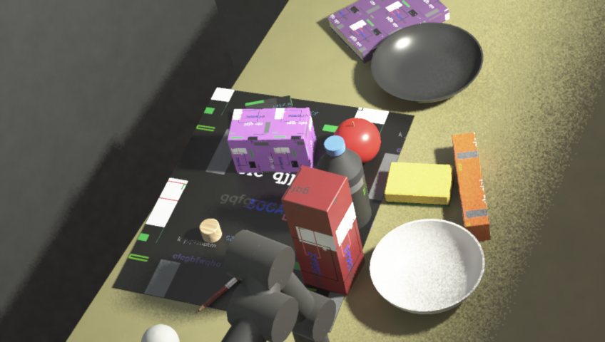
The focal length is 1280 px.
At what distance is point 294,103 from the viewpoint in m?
2.217

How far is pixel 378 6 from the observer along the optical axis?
7.595 ft

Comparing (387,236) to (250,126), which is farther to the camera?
(250,126)

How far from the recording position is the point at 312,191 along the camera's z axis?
1808mm

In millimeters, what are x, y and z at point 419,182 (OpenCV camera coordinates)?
(185, 17, 2019)

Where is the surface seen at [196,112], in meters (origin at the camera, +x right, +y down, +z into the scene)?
(-0.233, -0.128, 2.811)

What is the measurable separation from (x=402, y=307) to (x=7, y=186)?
79.4 centimetres

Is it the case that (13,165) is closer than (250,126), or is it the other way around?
(250,126)

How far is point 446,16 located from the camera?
2289mm

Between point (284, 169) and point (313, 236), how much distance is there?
28.5cm

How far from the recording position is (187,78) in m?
2.739

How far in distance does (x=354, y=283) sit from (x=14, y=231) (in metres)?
0.696

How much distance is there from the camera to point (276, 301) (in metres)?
1.521

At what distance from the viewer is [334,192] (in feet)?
5.907

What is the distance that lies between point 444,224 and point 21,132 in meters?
0.790

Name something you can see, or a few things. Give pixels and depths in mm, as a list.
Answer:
- box [324, 229]: 1818 mm
- bowl [426, 62]: 2227 mm

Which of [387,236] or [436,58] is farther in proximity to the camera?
[436,58]

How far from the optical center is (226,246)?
80.01 inches
